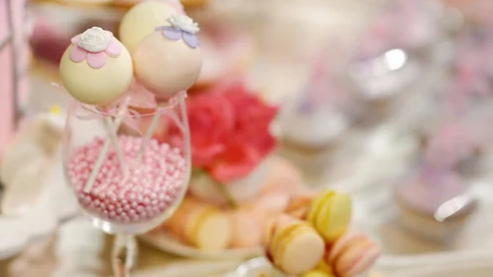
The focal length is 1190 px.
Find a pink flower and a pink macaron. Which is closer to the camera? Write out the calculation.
Pink flower: at (227, 132), depth ≈ 78.3 cm
Pink macaron: at (353, 254), depth ≈ 66.8 cm
Depths: 66.8 < 78.3
Closer: pink macaron
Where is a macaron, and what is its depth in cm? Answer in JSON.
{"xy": [200, 225], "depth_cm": 77.7}
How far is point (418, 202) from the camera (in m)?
0.828
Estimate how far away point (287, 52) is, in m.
1.135
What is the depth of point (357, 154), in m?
0.944
